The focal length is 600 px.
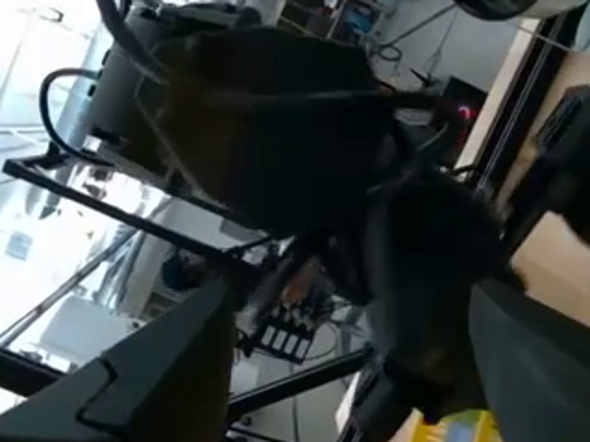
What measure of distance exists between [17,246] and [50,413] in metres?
4.873

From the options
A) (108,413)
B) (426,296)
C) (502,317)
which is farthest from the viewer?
(426,296)

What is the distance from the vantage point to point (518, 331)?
0.284 ft

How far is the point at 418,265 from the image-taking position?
0.708 ft

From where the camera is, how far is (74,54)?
443.8 cm

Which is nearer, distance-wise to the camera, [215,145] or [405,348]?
[215,145]

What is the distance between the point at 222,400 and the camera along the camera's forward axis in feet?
0.314

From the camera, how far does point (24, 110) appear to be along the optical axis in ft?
13.343

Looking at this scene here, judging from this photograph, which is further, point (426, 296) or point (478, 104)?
point (478, 104)

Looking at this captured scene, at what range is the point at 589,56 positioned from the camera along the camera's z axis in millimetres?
603

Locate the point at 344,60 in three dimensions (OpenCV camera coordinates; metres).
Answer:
(0.016, -0.052, 0.192)

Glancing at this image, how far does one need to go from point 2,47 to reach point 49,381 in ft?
11.475

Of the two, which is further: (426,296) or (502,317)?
(426,296)

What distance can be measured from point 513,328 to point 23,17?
4.194 metres

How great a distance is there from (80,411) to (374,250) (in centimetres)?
16.8

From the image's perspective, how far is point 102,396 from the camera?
65mm

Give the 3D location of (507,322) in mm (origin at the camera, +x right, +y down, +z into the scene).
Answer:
(32, 15, 90)

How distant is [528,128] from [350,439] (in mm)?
441

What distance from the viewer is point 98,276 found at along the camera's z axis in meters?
4.660

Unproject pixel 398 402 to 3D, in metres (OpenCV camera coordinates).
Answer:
(0.045, 0.078, 0.260)

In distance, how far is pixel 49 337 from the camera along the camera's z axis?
14.232 ft

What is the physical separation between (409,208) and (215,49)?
0.281 feet

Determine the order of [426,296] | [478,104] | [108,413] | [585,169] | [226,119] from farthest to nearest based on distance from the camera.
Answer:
[478,104]
[585,169]
[426,296]
[226,119]
[108,413]
